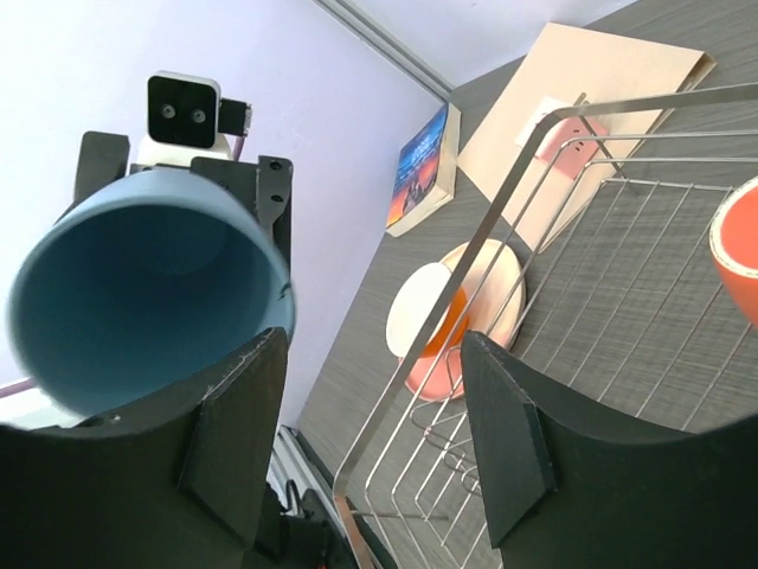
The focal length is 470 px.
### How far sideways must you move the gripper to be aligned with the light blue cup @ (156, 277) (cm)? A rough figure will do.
10 centimeters to the left

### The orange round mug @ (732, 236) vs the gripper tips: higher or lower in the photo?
higher

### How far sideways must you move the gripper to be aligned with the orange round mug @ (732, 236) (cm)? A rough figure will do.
16 centimeters to the right

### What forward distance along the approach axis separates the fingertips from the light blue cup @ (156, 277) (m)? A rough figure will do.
approximately 0.06 meters

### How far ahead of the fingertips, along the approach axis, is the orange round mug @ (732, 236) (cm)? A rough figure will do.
approximately 7 centimeters

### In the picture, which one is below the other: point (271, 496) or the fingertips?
point (271, 496)

